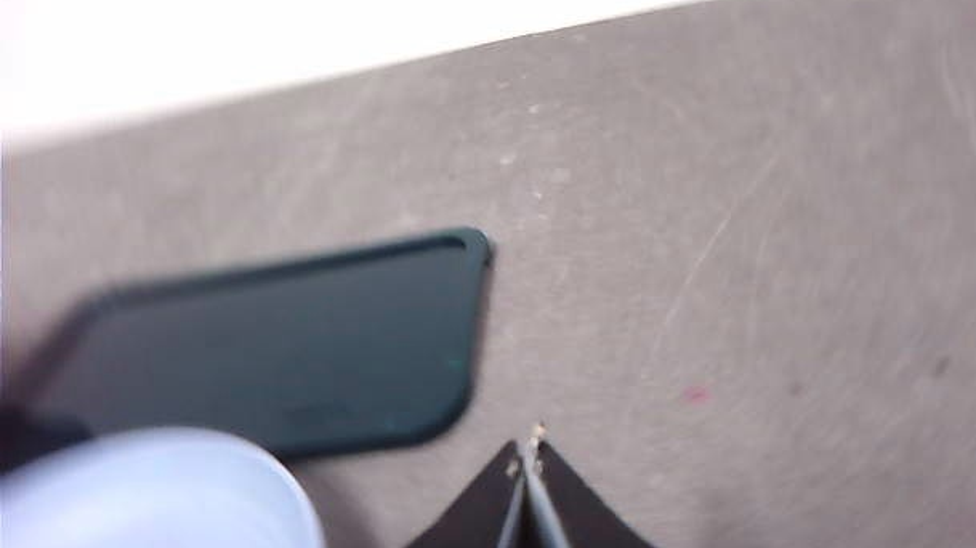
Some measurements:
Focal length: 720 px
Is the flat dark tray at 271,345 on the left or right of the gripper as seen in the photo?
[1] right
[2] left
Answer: 2
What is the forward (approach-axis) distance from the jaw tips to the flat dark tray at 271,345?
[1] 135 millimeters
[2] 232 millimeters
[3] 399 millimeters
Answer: 2
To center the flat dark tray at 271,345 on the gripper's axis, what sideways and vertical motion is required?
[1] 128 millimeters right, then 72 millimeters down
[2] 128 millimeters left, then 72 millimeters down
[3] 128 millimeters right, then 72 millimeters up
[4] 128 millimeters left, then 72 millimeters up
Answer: 2
